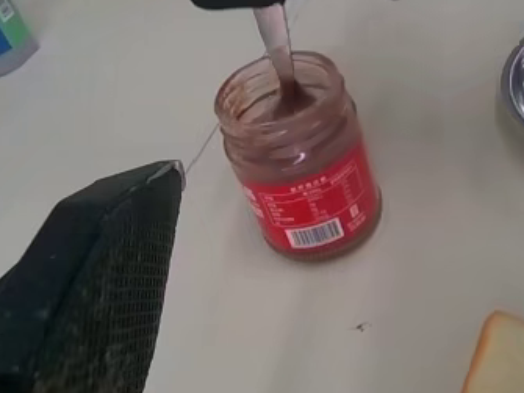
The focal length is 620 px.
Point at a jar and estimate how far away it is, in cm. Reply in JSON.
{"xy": [297, 155], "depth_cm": 23.4}
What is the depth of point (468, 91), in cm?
34.3
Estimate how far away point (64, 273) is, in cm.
6.4
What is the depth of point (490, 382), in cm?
20.1
